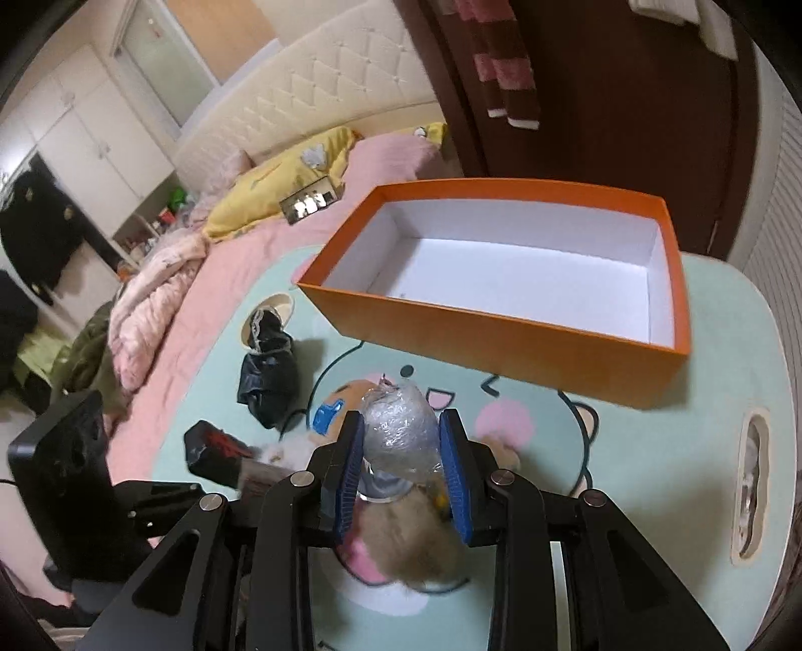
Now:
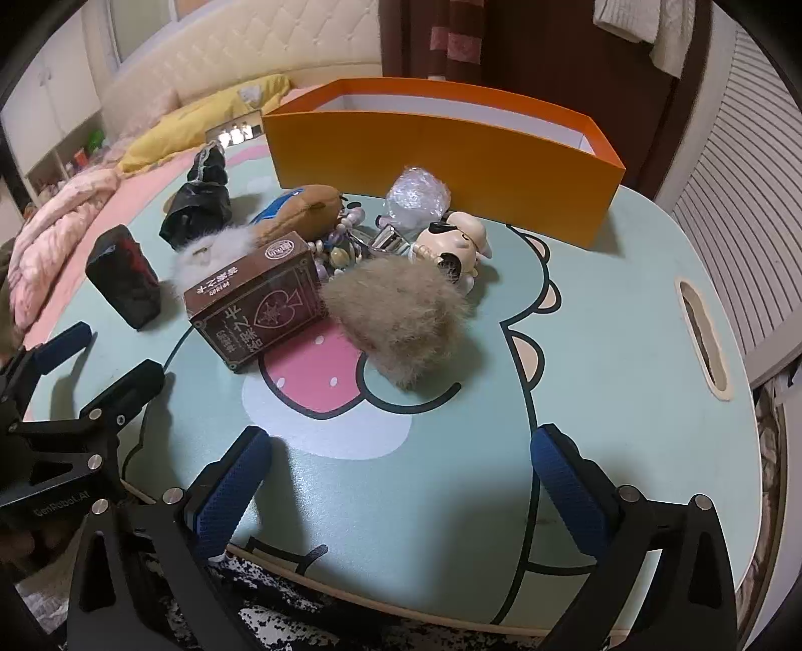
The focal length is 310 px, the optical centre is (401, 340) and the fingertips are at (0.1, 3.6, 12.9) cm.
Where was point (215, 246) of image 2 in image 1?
[285, 456]
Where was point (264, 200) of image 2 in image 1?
[328, 349]
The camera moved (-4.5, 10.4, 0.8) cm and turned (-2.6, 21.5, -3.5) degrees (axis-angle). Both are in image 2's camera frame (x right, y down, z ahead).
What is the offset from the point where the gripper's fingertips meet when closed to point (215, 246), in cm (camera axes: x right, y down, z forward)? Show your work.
Same point in image 1: (285, 456)
Lens distortion: too large to triangulate
Depth ≈ 14.1 cm
Right of the camera ≈ -10.1 cm
Down from the camera ≈ -5.2 cm
Offset = (right, down, depth) - fingertips = (-10.1, -5.2, 14.1) - (0.1, 3.6, 12.9) = (-10.2, -8.8, 1.2) cm
Would the fingertips close on that exact spot? no
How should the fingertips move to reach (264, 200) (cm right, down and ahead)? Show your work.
Same point in image 1: (328, 349)
Lens distortion: too large to triangulate
Depth ≈ 21.1 cm
Right of the camera ≈ -10.9 cm
Down from the camera ≈ -11.2 cm
Offset = (right, down, depth) - fingertips = (-10.9, -11.2, 21.1) - (0.1, 3.6, 12.9) = (-11.0, -14.8, 8.2) cm
Would the fingertips close on that exact spot? no
